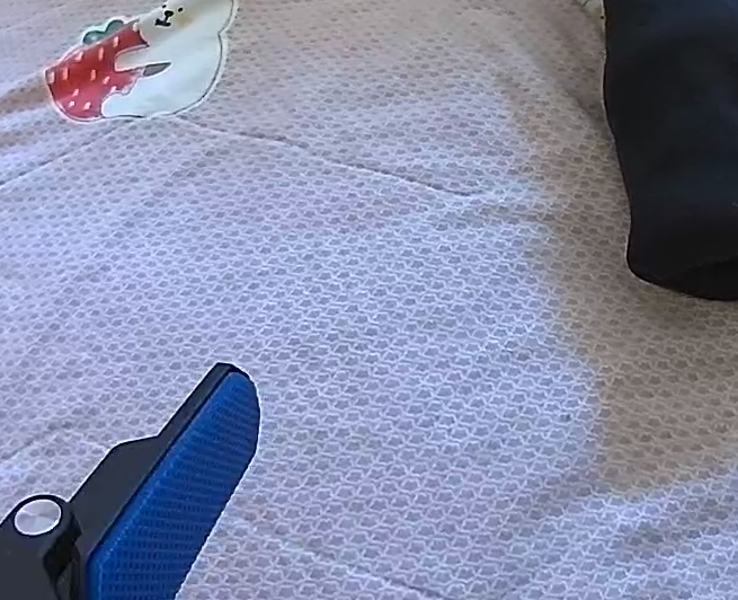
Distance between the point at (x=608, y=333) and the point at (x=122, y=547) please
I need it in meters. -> Roughly 0.166 meters in a straight line.
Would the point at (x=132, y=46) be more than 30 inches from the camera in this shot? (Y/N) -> N
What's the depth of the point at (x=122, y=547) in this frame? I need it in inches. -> Roughly 3.1 inches.
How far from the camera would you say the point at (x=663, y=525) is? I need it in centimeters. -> That's 17.7 centimeters.
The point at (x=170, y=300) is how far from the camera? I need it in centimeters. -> Looks like 22.8 centimeters.
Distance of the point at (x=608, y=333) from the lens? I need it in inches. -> 8.1 inches from the camera.
